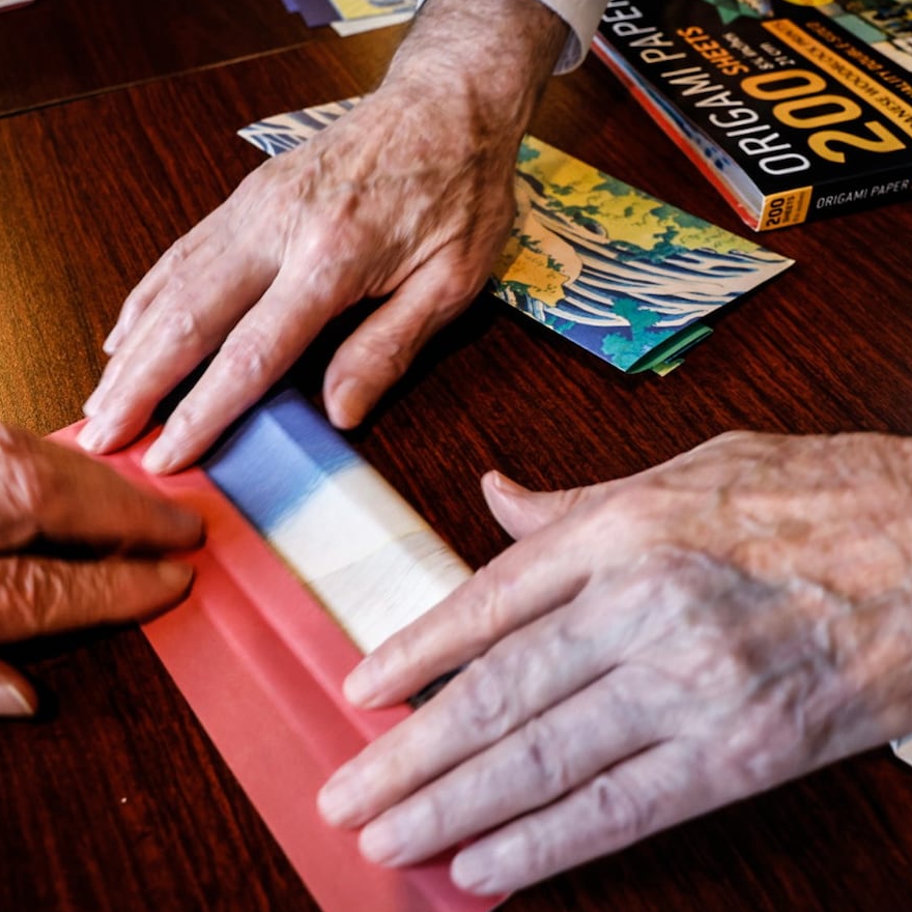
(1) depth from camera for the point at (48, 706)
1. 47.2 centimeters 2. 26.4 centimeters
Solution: 2
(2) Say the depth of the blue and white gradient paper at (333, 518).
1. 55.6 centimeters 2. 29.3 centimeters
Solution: 2
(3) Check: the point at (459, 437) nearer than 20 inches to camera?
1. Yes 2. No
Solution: 1
